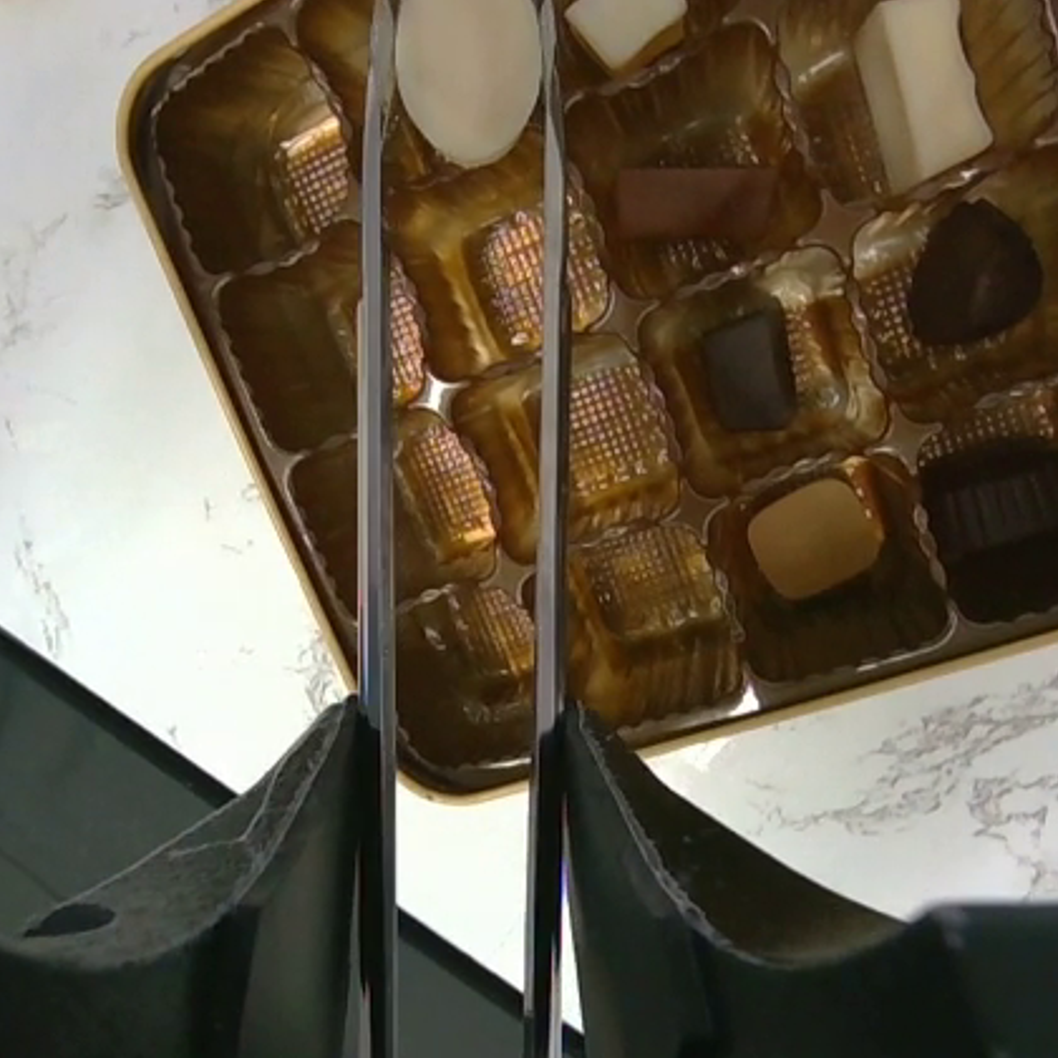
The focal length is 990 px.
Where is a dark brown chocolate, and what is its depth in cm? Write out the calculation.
Location: (978, 273)
Edges: (974, 202), (974, 341)
Size in the image = 341 - 202 = 139 px
Physical size ≈ 2.8 cm
Distance from the camera = focal length · physical size / size in the image = 990 · 2.8 / 139 = 19.9 cm
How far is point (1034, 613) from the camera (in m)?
0.194
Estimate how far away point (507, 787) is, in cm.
23.0
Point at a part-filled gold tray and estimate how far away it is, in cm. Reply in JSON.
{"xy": [240, 117], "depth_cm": 23.0}
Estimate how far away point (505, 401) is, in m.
0.230
